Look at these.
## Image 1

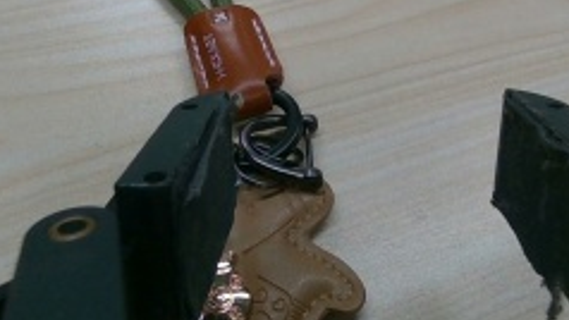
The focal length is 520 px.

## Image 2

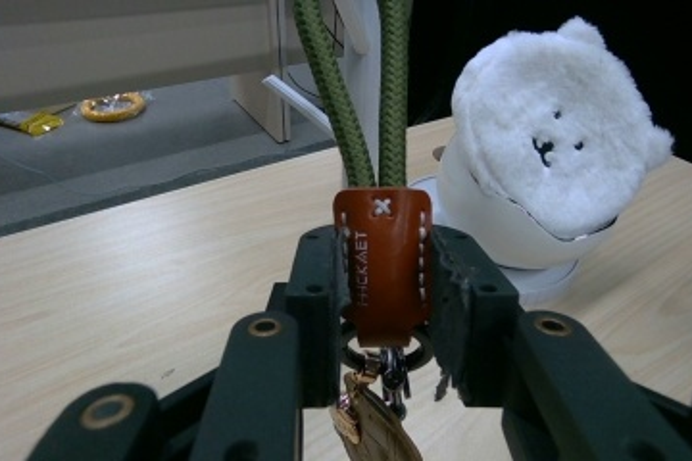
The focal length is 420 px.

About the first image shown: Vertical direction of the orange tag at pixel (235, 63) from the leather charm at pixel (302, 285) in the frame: up
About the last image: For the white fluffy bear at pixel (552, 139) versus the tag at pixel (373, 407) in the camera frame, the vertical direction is up.
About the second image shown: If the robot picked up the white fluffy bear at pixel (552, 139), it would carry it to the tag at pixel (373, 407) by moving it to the left in the frame.
